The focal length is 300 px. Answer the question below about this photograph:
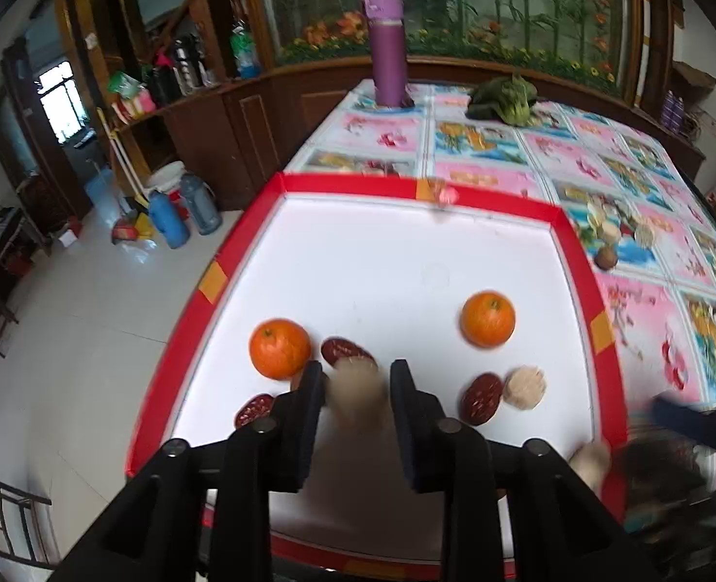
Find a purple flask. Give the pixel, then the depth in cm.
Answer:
(388,48), 37.2 cm

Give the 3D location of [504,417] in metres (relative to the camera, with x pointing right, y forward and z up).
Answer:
(0.079, 0.137, -0.068)

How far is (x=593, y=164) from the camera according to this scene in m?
0.32

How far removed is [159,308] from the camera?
120.3 cm

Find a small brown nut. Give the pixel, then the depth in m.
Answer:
(606, 256), 0.189 m

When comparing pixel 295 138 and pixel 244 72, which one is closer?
pixel 244 72

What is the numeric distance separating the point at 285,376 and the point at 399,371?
0.214ft

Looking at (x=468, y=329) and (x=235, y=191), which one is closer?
(x=468, y=329)

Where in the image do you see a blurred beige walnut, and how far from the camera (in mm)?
(360,396), 127 mm

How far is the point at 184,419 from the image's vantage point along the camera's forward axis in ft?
0.48

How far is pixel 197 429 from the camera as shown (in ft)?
0.47

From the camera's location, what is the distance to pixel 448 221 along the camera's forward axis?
23.8 centimetres

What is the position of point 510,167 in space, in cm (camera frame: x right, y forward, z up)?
(18.3, 30.3, 14.8)

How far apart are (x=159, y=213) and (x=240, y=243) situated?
1.47m

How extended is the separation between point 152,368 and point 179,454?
1.27 m

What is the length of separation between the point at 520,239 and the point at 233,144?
1437 millimetres

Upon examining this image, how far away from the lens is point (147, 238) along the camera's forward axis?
62.43 inches

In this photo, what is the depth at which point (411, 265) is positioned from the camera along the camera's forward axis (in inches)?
8.21

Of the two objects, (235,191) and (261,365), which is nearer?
(261,365)

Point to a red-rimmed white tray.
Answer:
(582, 266)

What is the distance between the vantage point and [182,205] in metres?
1.42
